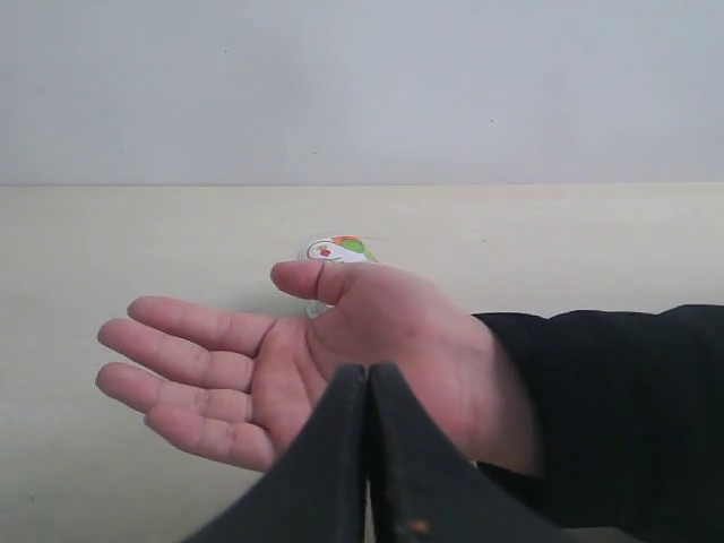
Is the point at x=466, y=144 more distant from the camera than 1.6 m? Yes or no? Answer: no
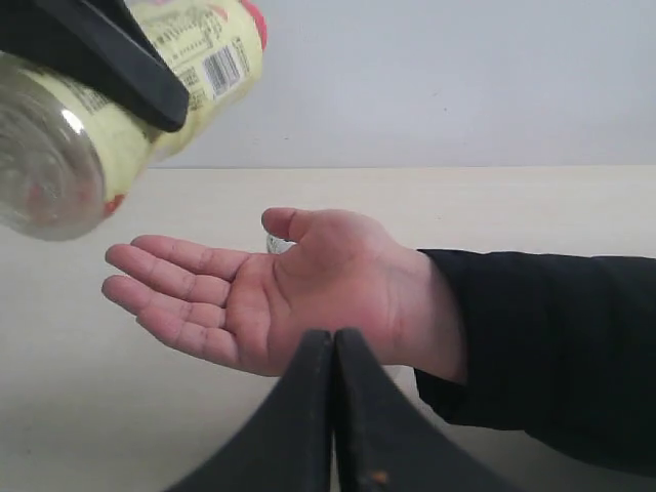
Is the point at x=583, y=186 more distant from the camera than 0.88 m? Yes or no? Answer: no
